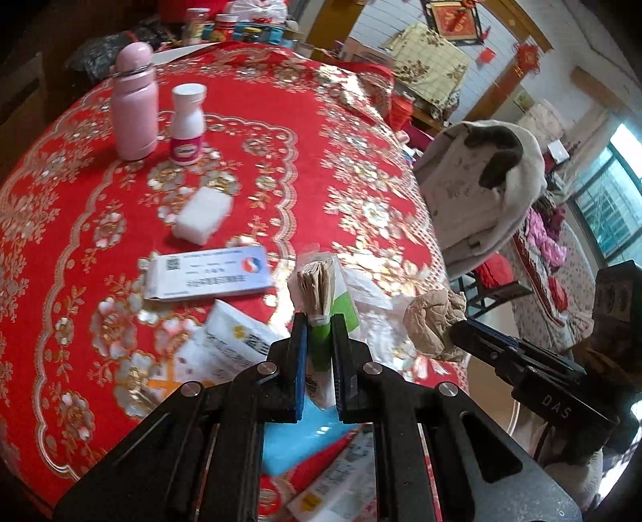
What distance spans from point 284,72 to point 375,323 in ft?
2.18

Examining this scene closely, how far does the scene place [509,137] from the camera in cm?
56.8

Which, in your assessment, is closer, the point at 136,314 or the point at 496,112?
the point at 136,314

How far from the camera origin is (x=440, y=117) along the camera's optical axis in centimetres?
234.9

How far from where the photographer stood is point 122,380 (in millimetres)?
148

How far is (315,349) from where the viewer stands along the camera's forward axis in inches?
4.31

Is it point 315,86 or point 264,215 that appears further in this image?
point 315,86

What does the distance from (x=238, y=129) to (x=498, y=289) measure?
145.5 centimetres

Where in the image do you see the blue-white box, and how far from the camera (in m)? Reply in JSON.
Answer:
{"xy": [208, 273], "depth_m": 0.211}

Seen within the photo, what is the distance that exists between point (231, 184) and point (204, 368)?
0.737 ft

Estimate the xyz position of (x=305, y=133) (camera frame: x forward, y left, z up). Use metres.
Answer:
(0.421, 0.024, 0.242)

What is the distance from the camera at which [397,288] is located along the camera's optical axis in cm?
31.3

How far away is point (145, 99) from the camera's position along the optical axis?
196 mm

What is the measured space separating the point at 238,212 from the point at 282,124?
244 millimetres

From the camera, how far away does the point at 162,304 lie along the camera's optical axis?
19.8 cm

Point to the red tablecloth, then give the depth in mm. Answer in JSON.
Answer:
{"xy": [281, 168], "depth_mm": 346}

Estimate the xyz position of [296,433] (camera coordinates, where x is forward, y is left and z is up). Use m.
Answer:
(0.166, 0.017, -0.138)

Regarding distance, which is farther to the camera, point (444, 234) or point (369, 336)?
point (444, 234)

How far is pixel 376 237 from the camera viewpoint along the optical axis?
346mm

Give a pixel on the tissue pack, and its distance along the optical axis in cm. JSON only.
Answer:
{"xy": [321, 289], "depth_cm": 11.2}
